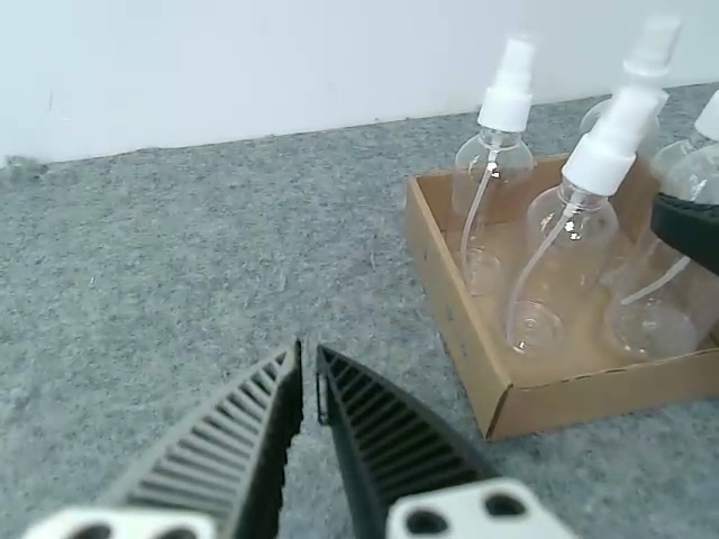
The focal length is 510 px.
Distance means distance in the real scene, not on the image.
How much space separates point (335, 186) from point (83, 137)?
0.23 m

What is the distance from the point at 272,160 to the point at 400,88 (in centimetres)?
14.2

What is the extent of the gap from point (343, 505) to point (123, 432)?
0.370 feet

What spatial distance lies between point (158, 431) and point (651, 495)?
0.23 m

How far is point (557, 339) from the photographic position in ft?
0.92

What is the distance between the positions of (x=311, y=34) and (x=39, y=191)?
23.8 centimetres

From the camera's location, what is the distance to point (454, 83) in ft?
1.49

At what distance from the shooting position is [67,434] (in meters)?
0.25

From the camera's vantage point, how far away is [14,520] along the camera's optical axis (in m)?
0.22

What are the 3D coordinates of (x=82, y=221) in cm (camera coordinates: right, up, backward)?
(-18.9, 3.7, -34.9)

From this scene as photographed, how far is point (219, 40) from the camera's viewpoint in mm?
398

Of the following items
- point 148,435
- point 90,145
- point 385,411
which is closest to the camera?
point 385,411

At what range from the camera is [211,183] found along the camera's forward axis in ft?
1.21

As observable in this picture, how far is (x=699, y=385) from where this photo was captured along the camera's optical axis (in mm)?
247

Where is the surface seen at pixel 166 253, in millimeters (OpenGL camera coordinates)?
(-122, 14, -323)

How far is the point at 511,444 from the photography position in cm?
23.6

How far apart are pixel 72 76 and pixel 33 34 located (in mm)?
38

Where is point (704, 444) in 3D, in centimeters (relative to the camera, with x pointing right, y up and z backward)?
(15.8, -7.7, -23.1)

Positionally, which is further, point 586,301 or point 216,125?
point 216,125

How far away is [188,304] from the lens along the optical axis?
29.4 cm

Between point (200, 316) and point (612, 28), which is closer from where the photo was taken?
point (200, 316)

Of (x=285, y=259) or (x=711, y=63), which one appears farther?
(x=711, y=63)

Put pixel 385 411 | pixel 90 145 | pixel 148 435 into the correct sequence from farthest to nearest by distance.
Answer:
pixel 90 145, pixel 148 435, pixel 385 411
